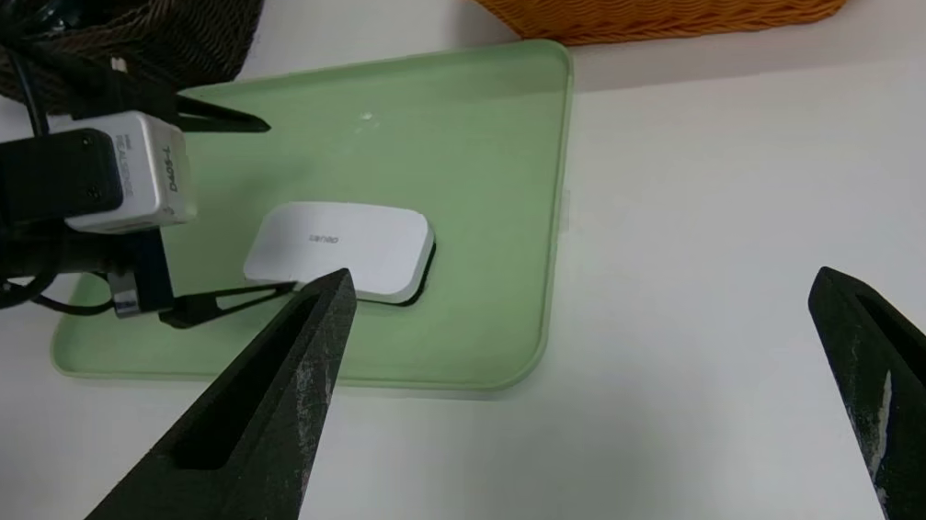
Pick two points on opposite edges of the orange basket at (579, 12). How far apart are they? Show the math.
True span ≈ 22.5 cm
Opposite edges: (491, 11), (835, 11)
Span in the image = 835 - 491 = 344 px
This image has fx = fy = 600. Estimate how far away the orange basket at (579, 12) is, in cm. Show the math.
Depth = focal length * true span / span in the image = 600 * 22.5 / 344 = 39.2 cm
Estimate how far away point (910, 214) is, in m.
0.325
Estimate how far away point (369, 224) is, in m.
0.378
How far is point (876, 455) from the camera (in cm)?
9.4
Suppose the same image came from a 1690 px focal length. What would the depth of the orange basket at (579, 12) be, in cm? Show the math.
Depth = focal length * true span / span in the image = 1690 * 22.5 / 344 = 110.5 cm
